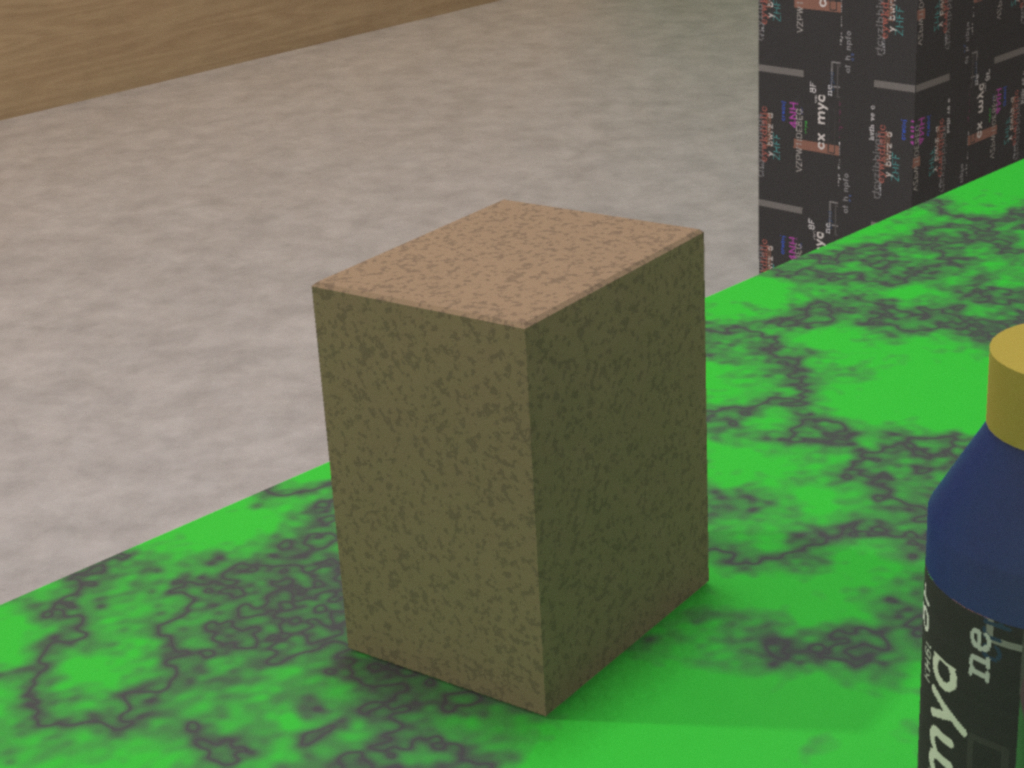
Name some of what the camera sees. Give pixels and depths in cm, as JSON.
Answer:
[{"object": "box", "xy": [517, 444], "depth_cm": 35.4}]

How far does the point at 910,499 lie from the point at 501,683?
13.7 centimetres

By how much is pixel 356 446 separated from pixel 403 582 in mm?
32

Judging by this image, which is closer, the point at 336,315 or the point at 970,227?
the point at 336,315

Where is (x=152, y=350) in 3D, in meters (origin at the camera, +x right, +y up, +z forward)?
(-0.489, 0.046, 2.429)

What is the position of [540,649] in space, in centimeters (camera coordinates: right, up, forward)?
(0.6, -5.5, 36.9)

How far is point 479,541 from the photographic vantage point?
14.53 inches

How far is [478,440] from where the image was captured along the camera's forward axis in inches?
14.15

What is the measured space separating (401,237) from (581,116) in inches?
31.53

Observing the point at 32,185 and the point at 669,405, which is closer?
the point at 669,405

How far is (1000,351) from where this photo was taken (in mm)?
292

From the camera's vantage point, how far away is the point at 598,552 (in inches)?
14.98

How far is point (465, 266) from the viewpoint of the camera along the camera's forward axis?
1.236 feet

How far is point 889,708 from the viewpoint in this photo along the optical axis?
1.221 feet

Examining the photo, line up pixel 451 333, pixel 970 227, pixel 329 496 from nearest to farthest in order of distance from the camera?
pixel 451 333 < pixel 329 496 < pixel 970 227

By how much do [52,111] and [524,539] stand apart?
3643 millimetres

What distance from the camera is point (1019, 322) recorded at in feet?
1.884

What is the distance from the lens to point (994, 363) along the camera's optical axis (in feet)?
0.951
